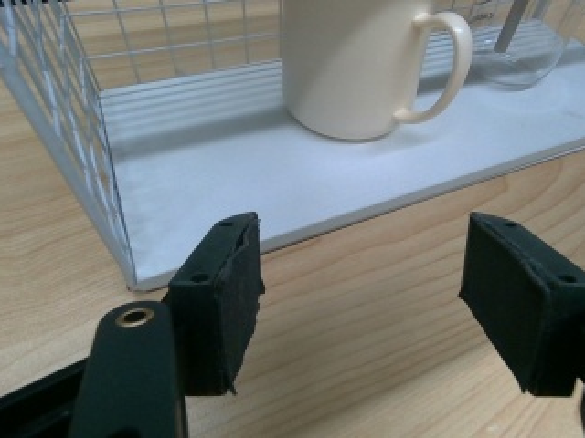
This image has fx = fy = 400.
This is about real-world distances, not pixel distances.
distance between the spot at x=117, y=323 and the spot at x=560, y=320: 76 mm
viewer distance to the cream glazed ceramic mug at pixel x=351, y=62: 200 mm
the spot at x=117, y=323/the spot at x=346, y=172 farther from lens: The spot at x=346, y=172
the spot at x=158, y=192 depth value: 213 mm
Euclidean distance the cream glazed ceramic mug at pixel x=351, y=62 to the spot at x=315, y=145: 54 mm
